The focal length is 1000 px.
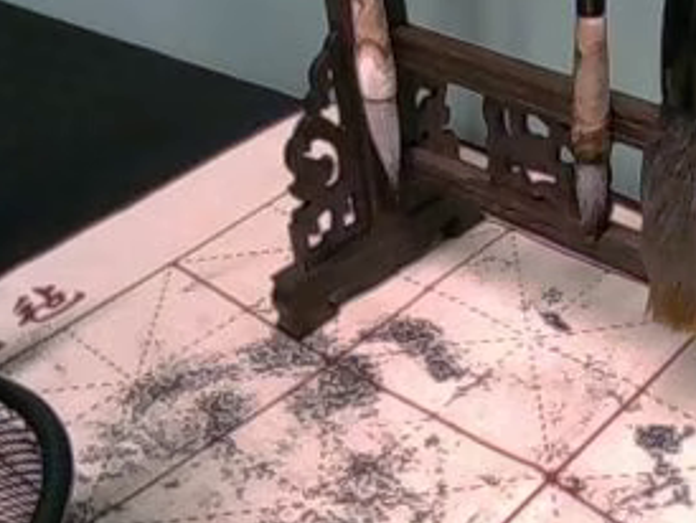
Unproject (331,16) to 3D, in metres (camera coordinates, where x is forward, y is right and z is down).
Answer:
(0.333, -0.005, -0.081)

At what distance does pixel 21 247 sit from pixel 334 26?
7.51 inches

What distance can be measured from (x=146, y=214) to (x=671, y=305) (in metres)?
0.267

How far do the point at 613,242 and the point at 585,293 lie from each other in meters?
0.075

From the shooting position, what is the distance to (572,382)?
32.8 cm

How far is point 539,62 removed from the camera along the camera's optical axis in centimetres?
41.7

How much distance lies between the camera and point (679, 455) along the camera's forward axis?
294mm

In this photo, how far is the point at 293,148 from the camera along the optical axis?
343mm

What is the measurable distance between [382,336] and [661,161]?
15.7 cm

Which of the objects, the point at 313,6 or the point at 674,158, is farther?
the point at 313,6

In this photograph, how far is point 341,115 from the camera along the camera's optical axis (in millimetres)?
352

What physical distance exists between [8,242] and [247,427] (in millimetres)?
173

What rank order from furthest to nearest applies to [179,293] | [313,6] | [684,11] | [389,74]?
[313,6], [179,293], [389,74], [684,11]

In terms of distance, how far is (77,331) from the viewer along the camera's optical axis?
396mm

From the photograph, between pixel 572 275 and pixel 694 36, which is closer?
pixel 694 36

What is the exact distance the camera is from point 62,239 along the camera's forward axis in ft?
1.473

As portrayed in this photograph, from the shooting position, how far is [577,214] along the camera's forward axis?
0.970 feet

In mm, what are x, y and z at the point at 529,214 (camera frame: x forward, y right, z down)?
(313, 58, -15)

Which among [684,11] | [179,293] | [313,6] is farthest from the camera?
[313,6]

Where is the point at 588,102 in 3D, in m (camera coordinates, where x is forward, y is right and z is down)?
(0.258, 0.063, -0.042)

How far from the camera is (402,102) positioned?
0.331 m

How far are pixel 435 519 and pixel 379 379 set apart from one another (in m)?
0.065

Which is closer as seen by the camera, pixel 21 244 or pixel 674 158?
pixel 674 158
